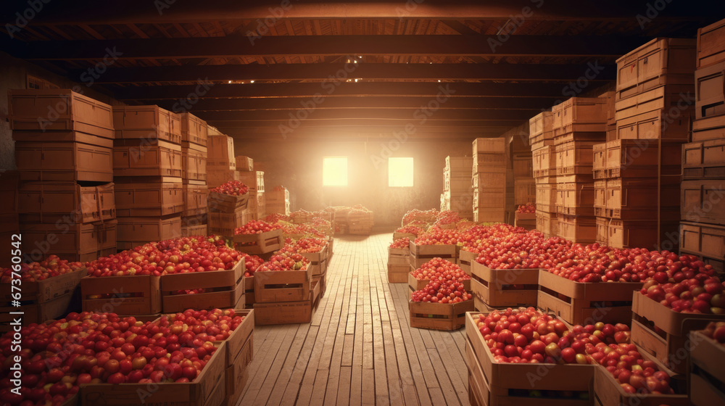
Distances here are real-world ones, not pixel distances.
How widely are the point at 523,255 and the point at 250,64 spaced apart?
5.93 metres

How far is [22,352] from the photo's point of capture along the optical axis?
7.91 feet

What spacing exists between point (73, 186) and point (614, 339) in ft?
22.0

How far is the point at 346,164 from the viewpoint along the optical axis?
17.1m

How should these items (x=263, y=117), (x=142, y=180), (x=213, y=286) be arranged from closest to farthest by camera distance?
1. (x=213, y=286)
2. (x=142, y=180)
3. (x=263, y=117)

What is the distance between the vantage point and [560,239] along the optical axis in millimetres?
4926

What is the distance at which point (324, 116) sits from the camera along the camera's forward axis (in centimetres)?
1068

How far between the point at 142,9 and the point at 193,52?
1.16 metres

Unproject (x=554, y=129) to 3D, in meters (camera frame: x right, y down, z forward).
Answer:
(3.62, -1.38, 6.56)

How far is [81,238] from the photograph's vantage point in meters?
5.05

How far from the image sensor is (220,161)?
8.79m

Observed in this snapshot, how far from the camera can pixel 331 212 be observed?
48.9 feet

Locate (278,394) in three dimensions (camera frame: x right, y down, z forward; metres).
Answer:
(-0.77, 1.74, 3.17)

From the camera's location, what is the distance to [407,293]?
642cm

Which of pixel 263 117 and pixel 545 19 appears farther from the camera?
pixel 263 117

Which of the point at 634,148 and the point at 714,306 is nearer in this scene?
the point at 714,306

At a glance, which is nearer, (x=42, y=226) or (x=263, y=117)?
(x=42, y=226)

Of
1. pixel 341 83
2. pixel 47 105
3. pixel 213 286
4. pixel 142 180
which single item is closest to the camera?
pixel 213 286

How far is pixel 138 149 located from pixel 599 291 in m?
6.86

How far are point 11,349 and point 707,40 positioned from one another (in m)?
6.66

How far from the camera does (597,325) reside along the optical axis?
2934mm

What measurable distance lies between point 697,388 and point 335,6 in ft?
15.9

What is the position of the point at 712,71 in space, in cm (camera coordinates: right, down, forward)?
(344, -130, 344)
